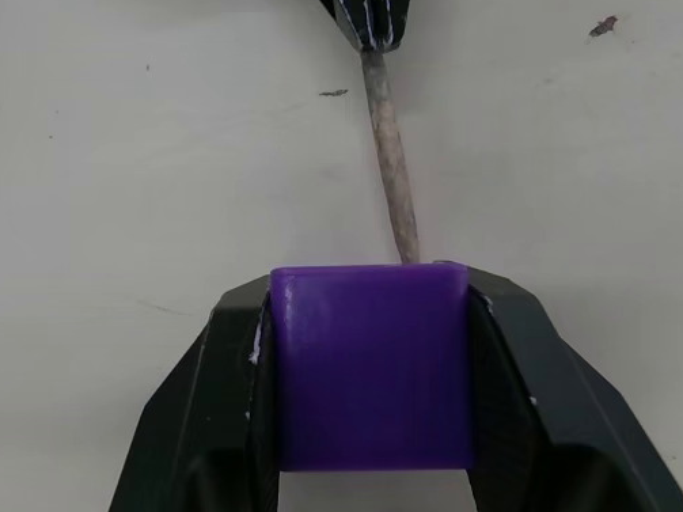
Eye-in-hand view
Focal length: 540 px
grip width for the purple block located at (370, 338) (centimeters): 2.7
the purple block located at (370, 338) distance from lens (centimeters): 7.7
